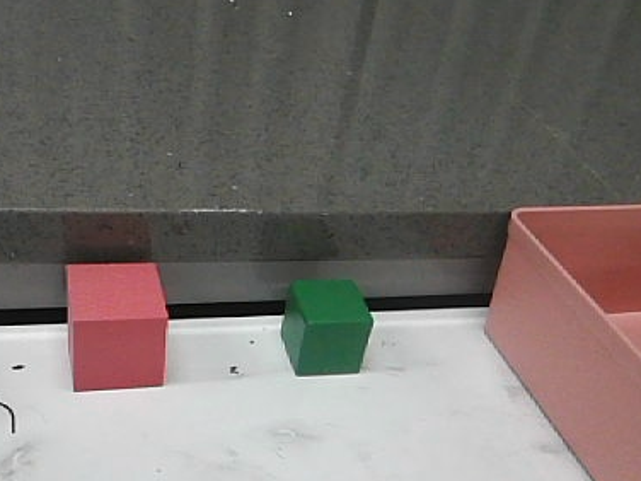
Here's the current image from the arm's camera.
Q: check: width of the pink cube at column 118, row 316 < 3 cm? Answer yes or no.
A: No.
